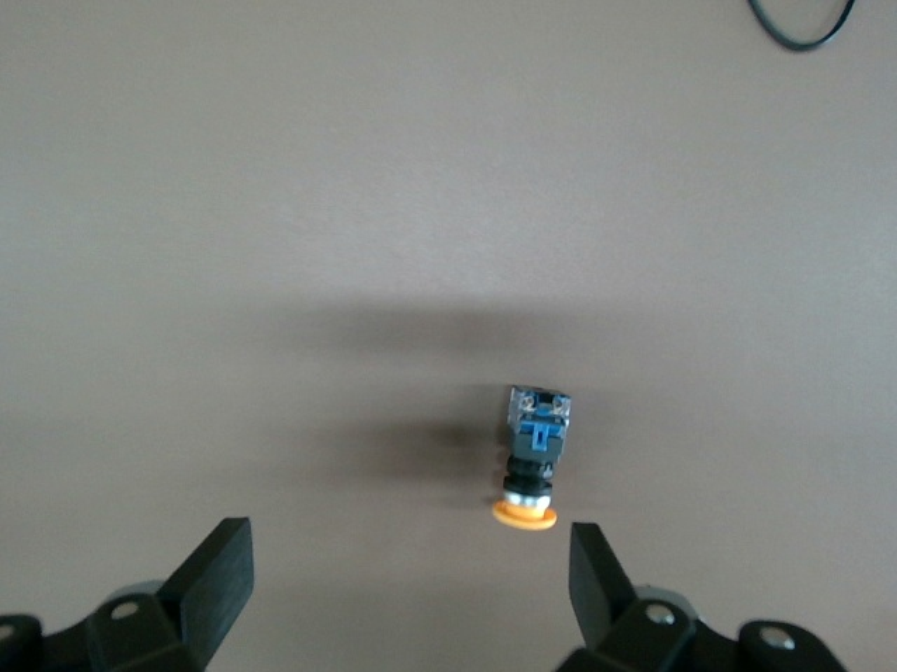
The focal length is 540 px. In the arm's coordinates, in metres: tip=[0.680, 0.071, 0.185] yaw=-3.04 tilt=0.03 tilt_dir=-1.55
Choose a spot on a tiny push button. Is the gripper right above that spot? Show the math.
Tiny push button: pixel (533, 459)
Where the gripper would land: (431, 409)
Error right in the picture ≈ 0.060 m
Error up in the picture ≈ -0.024 m
Picture right, in the arm's axes = (cos(yaw), sin(yaw)) = (cos(-3.04), sin(-3.04)) = (-0.995, -0.101)
Picture up, in the arm's axes = (-sin(yaw), cos(yaw)) = (0.101, -0.995)
Move = error right × picture right + error up × picture up = 0.060 × (-0.995, -0.101) + (-0.024) × (0.101, -0.995) = (-0.062, 0.018) m
New position = tip + move = (0.680, 0.071) + (-0.062, 0.018) = (0.618, 0.089) m
Length of the move = √((-0.062)² + 0.018²) = 0.065 m
Lined up (within 0.02 m)? 0.065 ≥ 0.02, so no
